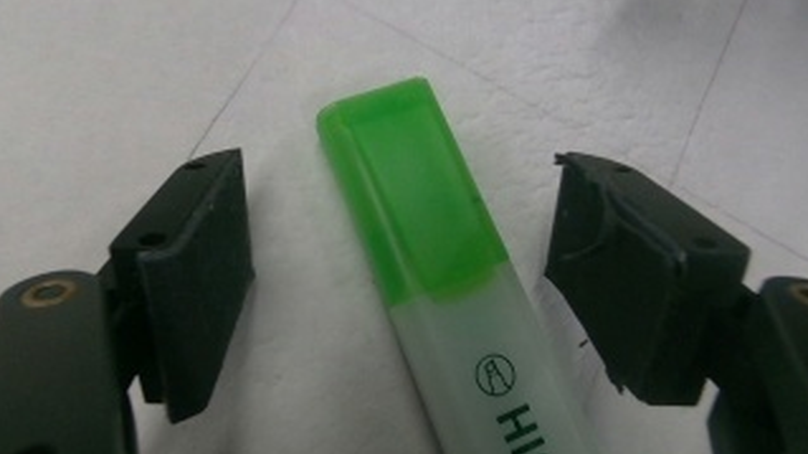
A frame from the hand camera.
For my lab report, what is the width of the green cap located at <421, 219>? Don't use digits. two centimetres
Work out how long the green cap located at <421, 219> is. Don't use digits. four centimetres
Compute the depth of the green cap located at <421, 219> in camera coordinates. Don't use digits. ten centimetres
